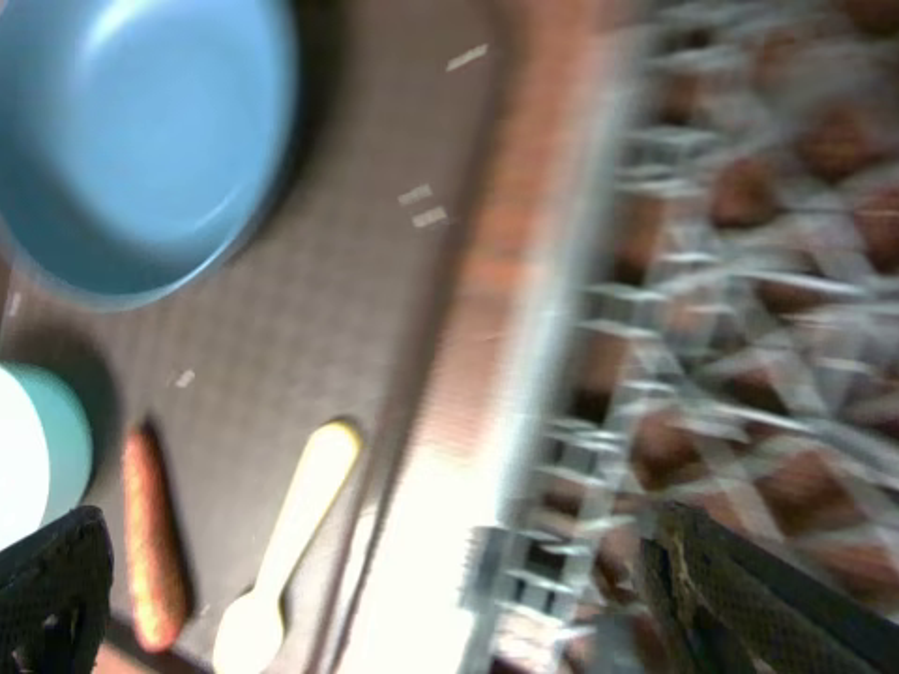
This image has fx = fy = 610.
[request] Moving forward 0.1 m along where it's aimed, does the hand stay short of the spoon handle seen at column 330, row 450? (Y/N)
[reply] Y
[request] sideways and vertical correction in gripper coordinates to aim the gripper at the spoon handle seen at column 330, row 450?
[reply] 2.1 cm left and 11.4 cm down
